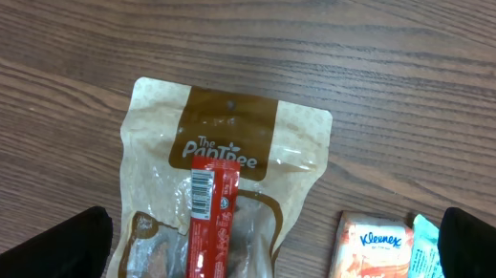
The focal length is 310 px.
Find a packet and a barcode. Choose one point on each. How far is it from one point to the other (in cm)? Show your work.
Packet: at (371, 259), depth ≈ 22.3 cm
Barcode: at (201, 176), depth ≈ 21.2 cm
Gap in the image plane ≈ 13.5 cm
Depth gap = 22.3 - 21.2 = 1.1 cm
Distance = √(gap in the image plane² + depth gap²) = √(13.5² + 1.1²) = 13.5 cm
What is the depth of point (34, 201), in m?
0.242
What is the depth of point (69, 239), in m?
0.073
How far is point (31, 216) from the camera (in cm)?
24.2
